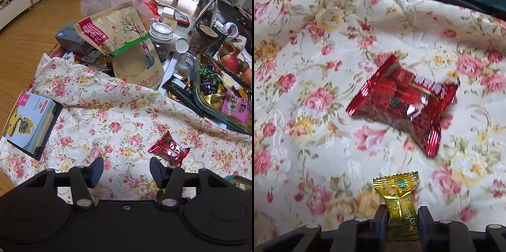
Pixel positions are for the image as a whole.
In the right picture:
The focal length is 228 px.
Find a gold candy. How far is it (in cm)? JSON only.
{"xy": [400, 209], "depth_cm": 13.6}
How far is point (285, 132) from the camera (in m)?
0.20
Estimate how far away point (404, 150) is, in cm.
18.9
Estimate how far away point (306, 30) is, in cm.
20.9
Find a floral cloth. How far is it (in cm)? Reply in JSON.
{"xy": [277, 93], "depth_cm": 21.5}
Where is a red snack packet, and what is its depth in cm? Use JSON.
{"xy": [405, 102], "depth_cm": 16.4}
